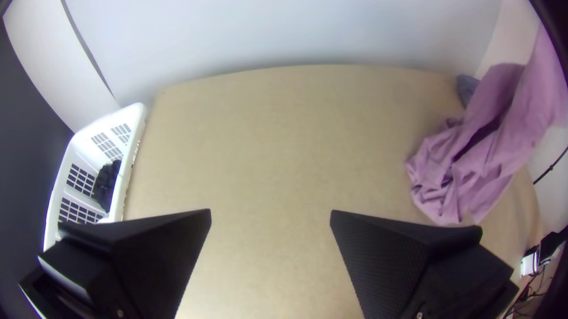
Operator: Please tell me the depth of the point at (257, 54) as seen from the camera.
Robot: 63.1 cm
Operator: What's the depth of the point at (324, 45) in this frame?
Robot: 59.7 cm
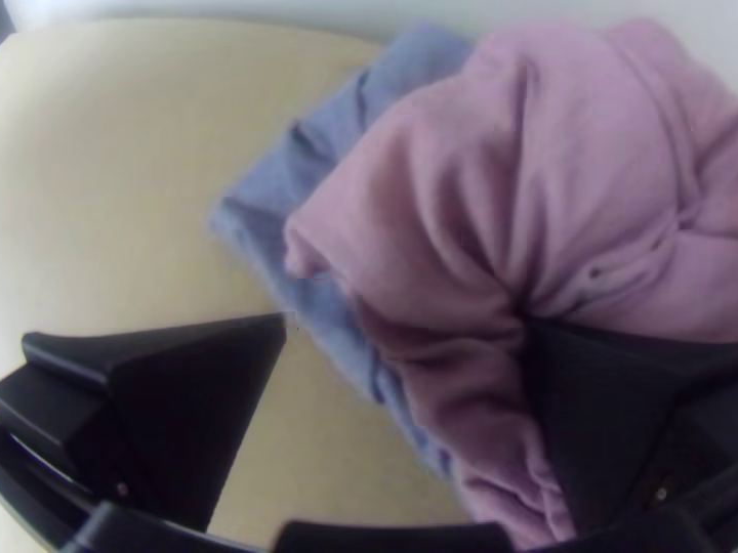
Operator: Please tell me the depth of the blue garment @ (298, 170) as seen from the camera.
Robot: 13.2 cm
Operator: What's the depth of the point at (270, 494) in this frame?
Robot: 12.7 cm
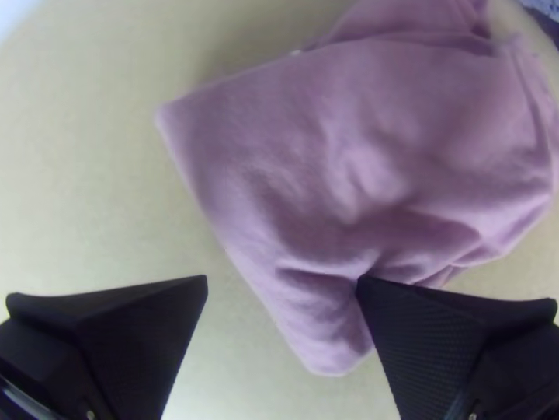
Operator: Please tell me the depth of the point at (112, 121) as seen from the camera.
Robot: 12.6 cm
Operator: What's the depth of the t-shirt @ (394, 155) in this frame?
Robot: 9.7 cm
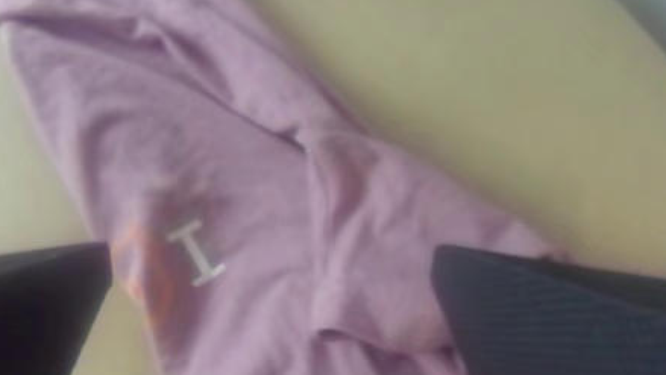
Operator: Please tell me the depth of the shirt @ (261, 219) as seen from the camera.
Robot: 25.9 cm
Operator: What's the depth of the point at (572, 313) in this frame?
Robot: 6.6 cm
